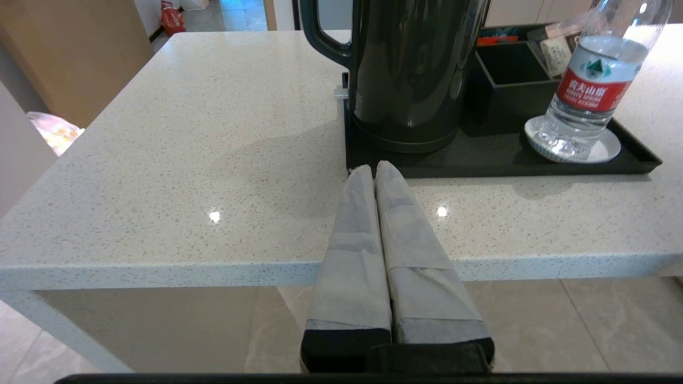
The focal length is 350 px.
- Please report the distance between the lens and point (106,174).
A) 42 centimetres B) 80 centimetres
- A) 42 centimetres
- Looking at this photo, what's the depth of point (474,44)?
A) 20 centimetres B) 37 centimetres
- B) 37 centimetres
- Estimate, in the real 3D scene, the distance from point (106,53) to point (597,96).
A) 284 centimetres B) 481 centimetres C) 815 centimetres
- A) 284 centimetres
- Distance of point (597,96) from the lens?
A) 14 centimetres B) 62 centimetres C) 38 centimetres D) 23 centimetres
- C) 38 centimetres
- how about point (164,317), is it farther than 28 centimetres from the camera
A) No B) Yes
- B) Yes
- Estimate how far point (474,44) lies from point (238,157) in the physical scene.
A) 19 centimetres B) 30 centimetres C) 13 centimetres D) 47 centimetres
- B) 30 centimetres
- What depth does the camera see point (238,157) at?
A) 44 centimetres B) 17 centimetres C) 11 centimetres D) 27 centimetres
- A) 44 centimetres
